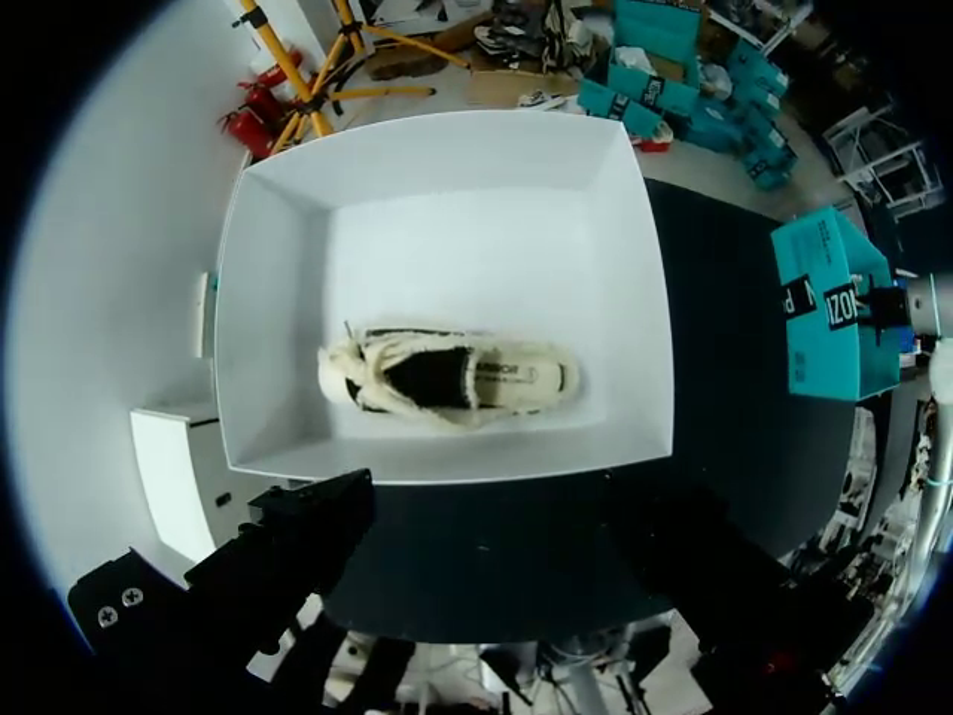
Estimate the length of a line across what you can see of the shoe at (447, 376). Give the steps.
Actual span ≈ 8.2 cm
Endpoints: (444, 427), (451, 333)
Span in pixels = √((451 - 444)² + (427 - 333)²) = 94 px
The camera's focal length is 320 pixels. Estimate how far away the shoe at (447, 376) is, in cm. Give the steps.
Depth = focal length × actual span / span in pixels = 320 × 8.2 / 94 = 27.9 cm
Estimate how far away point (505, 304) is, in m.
0.339
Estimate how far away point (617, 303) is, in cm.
28.9
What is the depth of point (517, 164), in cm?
28.7
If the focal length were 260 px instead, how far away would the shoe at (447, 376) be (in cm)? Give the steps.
Depth = focal length × actual span / span in pixels = 260 × 8.2 / 94 = 22.7 cm
